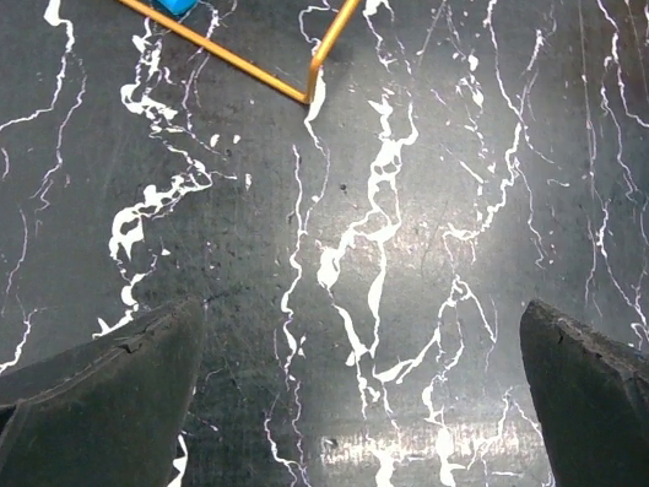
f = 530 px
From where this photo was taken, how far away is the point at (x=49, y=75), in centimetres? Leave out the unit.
29.2
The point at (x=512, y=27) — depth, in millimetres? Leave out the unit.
309
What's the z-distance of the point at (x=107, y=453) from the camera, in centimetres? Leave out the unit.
9.9
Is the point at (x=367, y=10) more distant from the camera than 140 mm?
Yes.
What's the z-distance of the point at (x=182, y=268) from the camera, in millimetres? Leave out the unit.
281
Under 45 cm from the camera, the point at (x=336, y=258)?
Yes.
